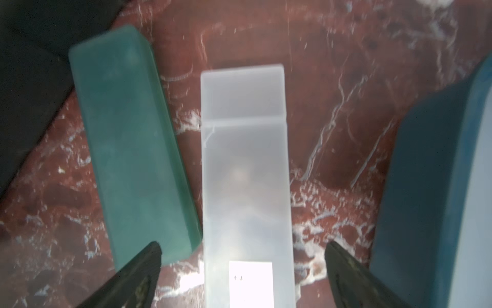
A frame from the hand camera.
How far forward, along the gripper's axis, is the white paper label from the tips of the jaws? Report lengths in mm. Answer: 20
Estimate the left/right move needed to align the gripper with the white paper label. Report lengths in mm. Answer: 6 to the right
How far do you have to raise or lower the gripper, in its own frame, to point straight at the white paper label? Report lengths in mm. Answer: 56 down
